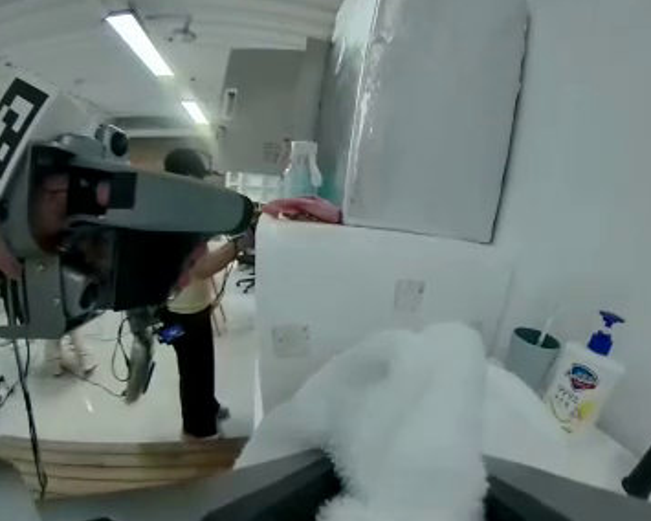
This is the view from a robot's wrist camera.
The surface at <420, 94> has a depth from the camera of 18.5 inches.
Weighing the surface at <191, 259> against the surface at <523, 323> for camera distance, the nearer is the surface at <191, 259>.
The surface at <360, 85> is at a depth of 17.9 inches.
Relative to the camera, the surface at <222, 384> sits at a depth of 72.9 inches.
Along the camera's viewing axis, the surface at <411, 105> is 18.5 inches out.
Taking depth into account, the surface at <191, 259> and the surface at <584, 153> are 24.0 inches apart.
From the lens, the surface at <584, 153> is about 14.2 inches away.
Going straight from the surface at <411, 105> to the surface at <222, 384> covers 78.8 inches.
